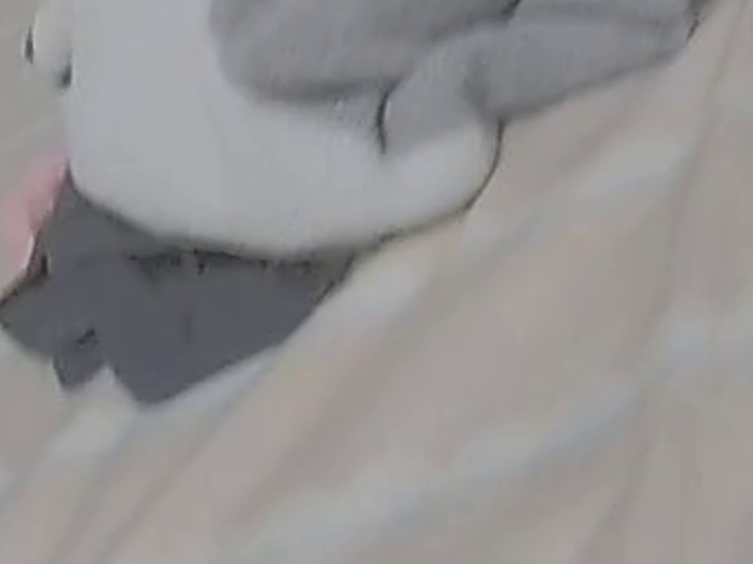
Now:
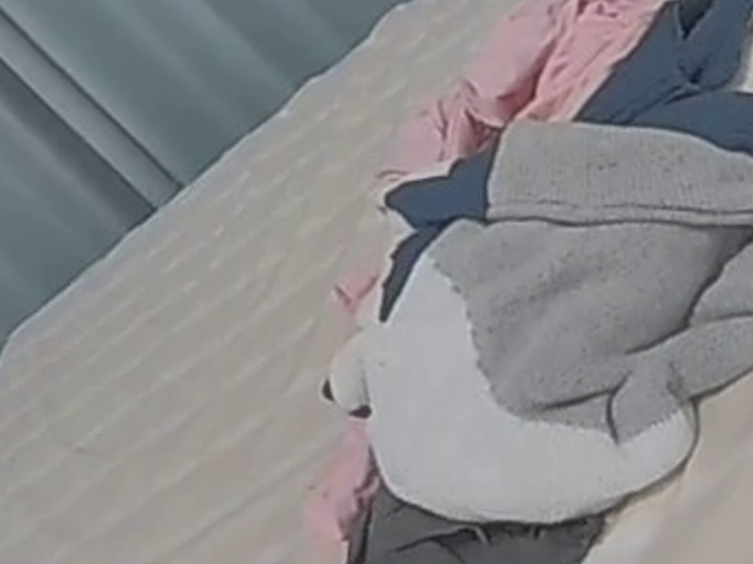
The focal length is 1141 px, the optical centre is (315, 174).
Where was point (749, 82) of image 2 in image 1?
out of view
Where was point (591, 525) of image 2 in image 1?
[333, 266]
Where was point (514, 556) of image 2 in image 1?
[226, 293]
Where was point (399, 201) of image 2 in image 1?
out of view
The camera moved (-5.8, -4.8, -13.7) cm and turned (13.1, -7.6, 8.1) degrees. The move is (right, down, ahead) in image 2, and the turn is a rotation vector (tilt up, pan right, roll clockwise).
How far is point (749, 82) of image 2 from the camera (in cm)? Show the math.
Same point in image 1: out of view, so can't triangulate
Estimated depth ~ 55.8 cm
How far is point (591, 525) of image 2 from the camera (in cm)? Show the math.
Same point in image 1: (333, 266)
Lens distortion: too large to triangulate
Estimated depth ~ 48.4 cm
